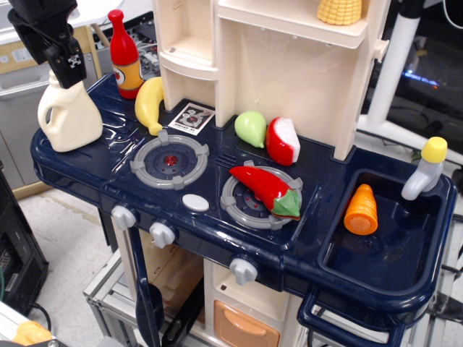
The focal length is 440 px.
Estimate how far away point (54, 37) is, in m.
0.381
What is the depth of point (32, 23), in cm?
38.7
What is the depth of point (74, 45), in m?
0.400
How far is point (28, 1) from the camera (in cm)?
37.1
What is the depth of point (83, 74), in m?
0.436
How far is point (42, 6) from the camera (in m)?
0.383
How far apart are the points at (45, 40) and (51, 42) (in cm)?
1.0
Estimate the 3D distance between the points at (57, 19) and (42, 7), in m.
0.015
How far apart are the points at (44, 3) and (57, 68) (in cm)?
5.6
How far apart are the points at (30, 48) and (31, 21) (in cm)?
6.9
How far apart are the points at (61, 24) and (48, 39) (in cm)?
2.6
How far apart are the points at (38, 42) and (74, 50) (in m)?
0.073
